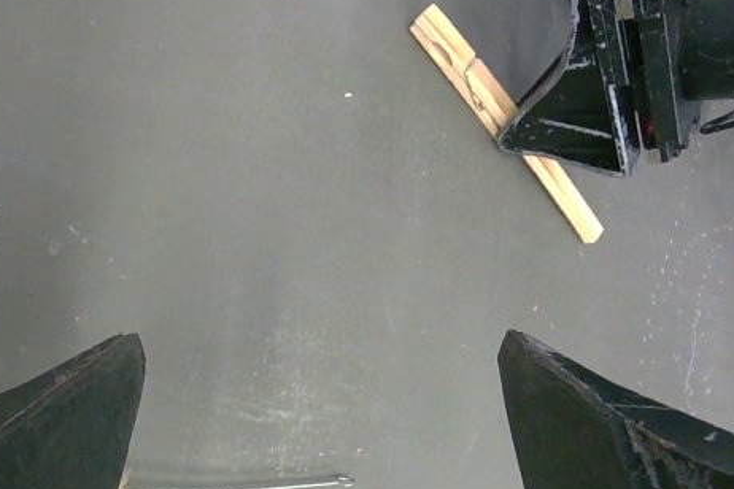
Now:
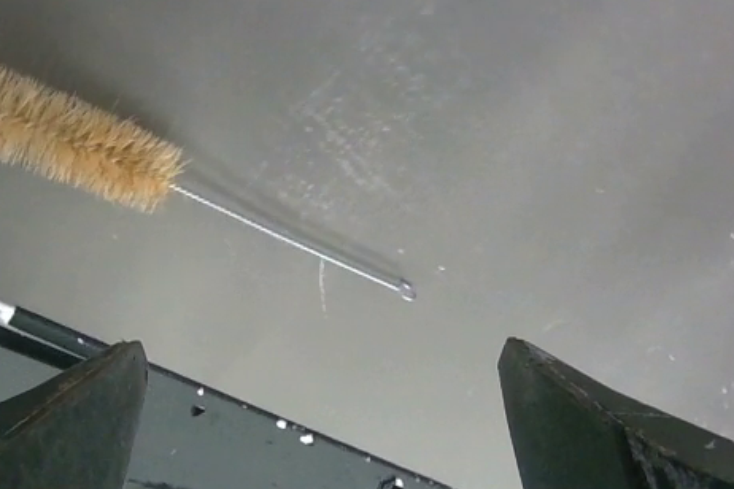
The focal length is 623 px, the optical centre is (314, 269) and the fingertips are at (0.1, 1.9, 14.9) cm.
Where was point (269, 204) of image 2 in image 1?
[204, 474]
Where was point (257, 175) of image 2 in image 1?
[185, 457]
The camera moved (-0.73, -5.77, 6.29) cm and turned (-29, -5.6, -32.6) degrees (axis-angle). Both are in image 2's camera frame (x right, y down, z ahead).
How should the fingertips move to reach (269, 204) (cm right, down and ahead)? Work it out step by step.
Match in image 1: (204, 474)
Lens distortion: small
Without the rotation = (204, 474) rotated by (29, 5.6, 32.6) degrees = (262, 94)
Disparity in y = 94 - 204 = -110 px
Pixels from centre = 94 - 269 = -175 px
Depth = (focal length * move down - pixels from centre * move ahead) / disparity = (623 * (-5.77) - (-175) * 6.29) / (-110) = (-3594.71 - (-1100.75)) / (-110) = -2493.96 / (-110) = 22.7 cm
Right of the camera = (x - centre x) * depth / focal length = (269 - 314) * 22.7 / 623 = -1.6 cm
Down from the camera = (y - centre y) * depth / focal length = (204 - 269) * 22.7 / 623 = -2.4 cm
Offset = (right, down, depth) - fingertips = (-1.6, -2.4, 22.7) - (0.1, 1.9, 14.9) = (-1.7, -4.3, 7.8) cm
If I closed now, would that point be between the fingertips? no
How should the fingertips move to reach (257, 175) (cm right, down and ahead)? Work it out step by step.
Match in image 1: (185, 457)
Lens distortion: small
Without the rotation = (185, 457) rotated by (29, 5.6, 32.6) degrees = (254, 69)
Disparity in y = 69 - 175 = -106 px
Pixels from centre = 69 - 269 = -200 px
Depth = (focal length * move down - pixels from centre * move ahead) / disparity = (623 * (-5.77) - (-200) * 6.29) / (-106) = (-3594.71 - (-1258)) / (-106) = -2336.71 / (-106) = 22.0 cm
Right of the camera = (x - centre x) * depth / focal length = (257 - 314) * 22.0 / 623 = -2.0 cm
Down from the camera = (y - centre y) * depth / focal length = (175 - 269) * 22.0 / 623 = -3.3 cm
Offset = (right, down, depth) - fingertips = (-2.0, -3.3, 22.0) - (0.1, 1.9, 14.9) = (-2.1, -5.2, 7.1) cm
If I closed now, would that point be between the fingertips? no
